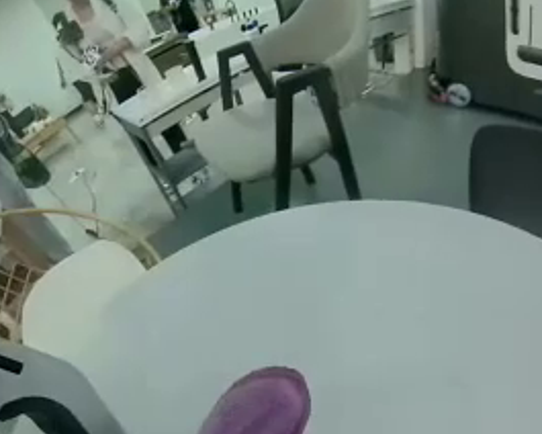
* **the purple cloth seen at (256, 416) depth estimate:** 9.6 centimeters
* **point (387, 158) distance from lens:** 153.9 centimeters
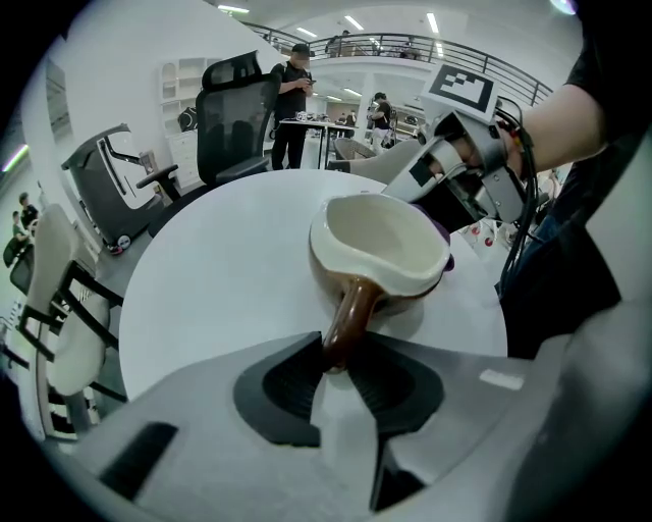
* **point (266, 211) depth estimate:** 21.5 centimeters
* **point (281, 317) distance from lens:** 12.2 centimeters
